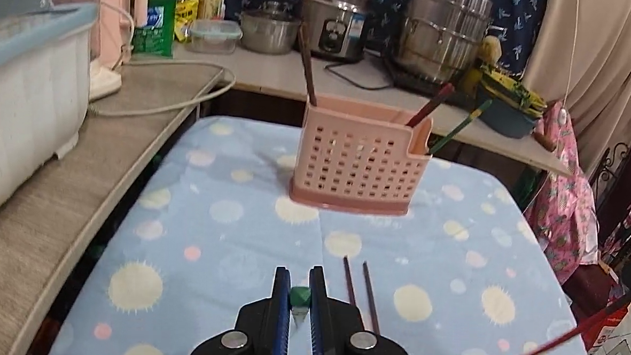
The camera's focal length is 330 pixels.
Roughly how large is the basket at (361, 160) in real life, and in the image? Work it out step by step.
Actual size ~ 15.9 cm
Edges: (352, 211), (372, 104)
Size in the image = sqrt((372 - 352)**2 + (211 - 104)**2) = 109 px
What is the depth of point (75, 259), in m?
0.260
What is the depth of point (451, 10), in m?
0.745
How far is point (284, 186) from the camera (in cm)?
49.8
